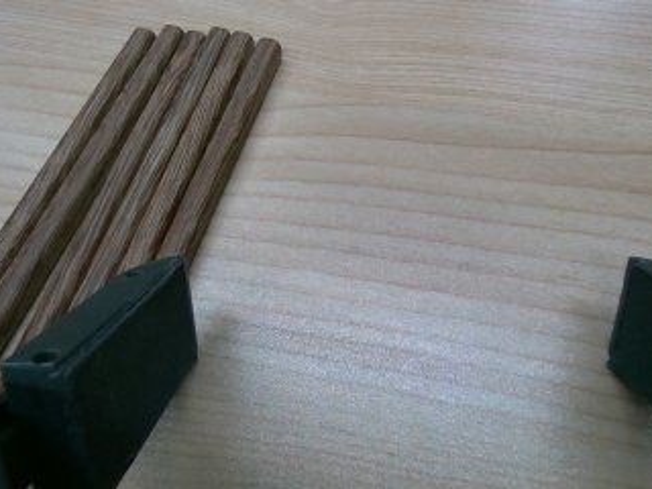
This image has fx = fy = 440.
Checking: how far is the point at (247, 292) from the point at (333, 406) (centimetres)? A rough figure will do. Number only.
3

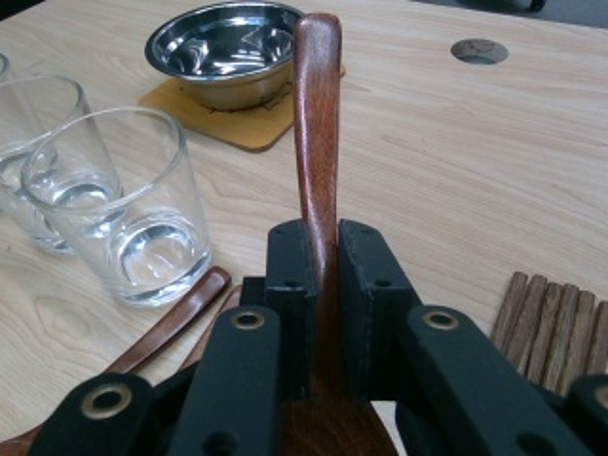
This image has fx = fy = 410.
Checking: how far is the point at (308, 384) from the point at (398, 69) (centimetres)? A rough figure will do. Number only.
35

